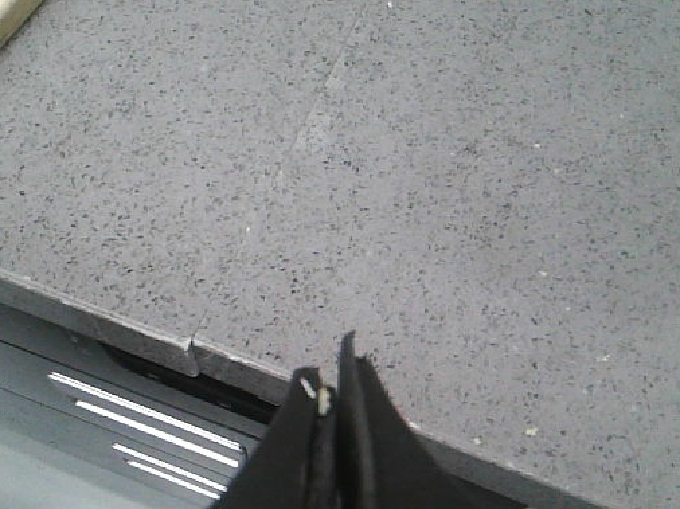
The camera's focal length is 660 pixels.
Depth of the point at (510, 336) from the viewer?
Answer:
roughly 28.8 cm
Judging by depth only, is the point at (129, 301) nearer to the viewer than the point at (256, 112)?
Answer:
yes
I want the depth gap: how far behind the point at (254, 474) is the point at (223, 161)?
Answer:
roughly 23.8 cm
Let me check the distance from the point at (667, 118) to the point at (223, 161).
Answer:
roughly 23.5 cm
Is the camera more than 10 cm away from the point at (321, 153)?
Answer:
yes
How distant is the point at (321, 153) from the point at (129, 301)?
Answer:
roughly 11.6 cm
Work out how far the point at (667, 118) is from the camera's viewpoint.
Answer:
roughly 35.8 cm
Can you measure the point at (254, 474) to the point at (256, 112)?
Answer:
roughly 27.4 cm
